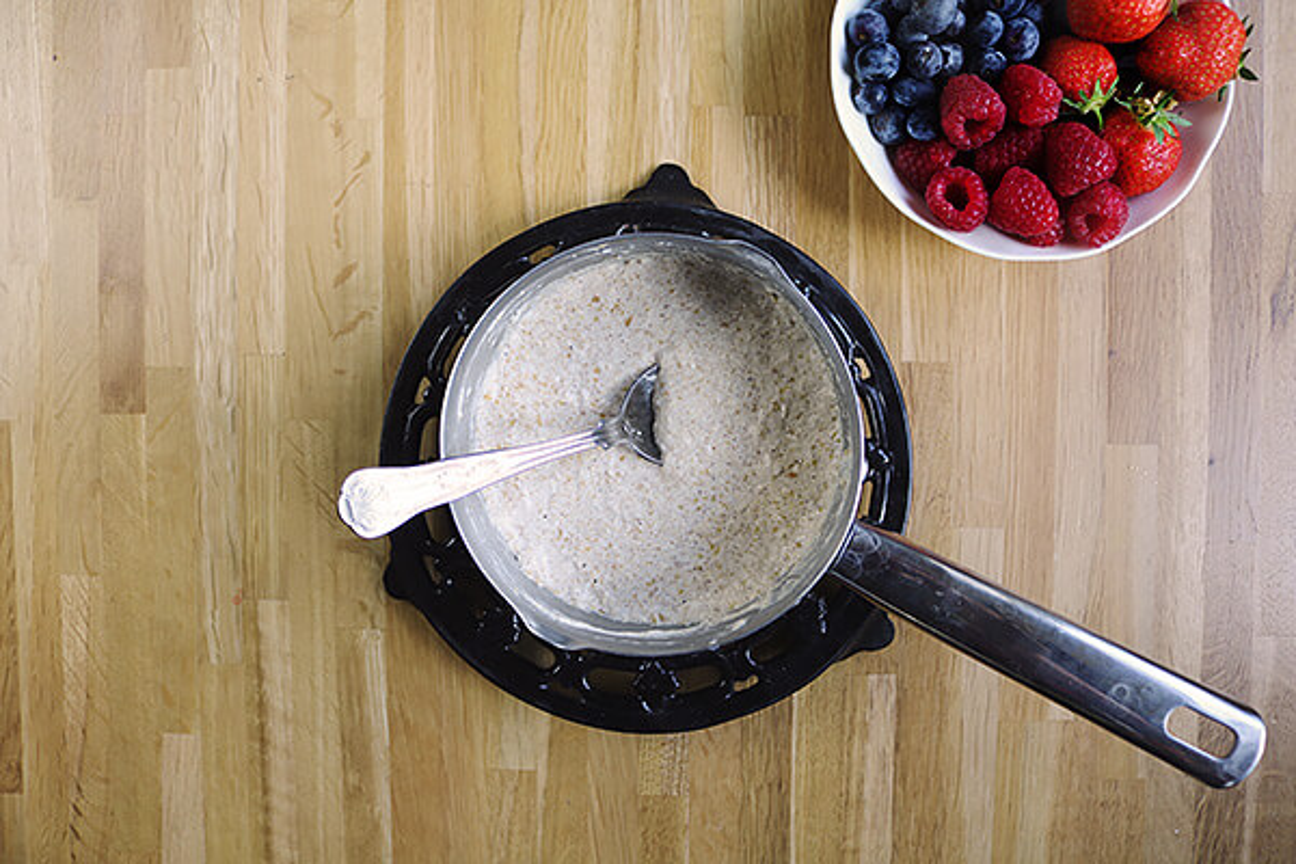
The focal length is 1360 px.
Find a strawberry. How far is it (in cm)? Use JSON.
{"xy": [1143, 147], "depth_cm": 55.2}
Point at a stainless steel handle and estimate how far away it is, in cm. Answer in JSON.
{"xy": [1048, 653], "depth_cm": 48.3}
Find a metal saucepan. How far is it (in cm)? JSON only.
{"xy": [856, 564], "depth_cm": 50.1}
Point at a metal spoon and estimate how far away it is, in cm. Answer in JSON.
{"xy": [480, 471], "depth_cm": 50.8}
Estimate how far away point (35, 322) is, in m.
0.647
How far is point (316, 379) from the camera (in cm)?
63.3
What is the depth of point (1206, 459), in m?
0.620
